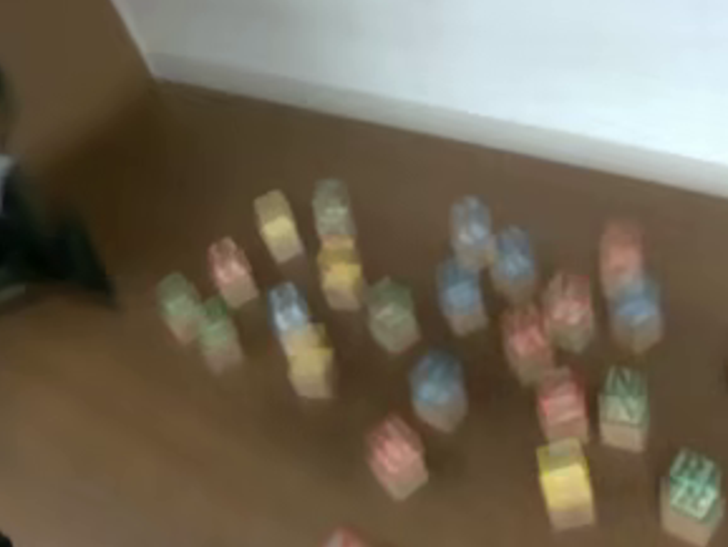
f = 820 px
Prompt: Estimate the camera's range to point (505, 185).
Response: 84.9 cm, roughly.

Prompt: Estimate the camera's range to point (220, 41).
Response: 108.6 cm, roughly.

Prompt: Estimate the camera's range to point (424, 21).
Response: 84.3 cm, roughly.

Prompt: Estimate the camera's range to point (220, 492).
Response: 66.7 cm, roughly.

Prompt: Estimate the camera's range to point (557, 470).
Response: 56.3 cm, roughly.

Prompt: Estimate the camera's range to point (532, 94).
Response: 82.5 cm, roughly.

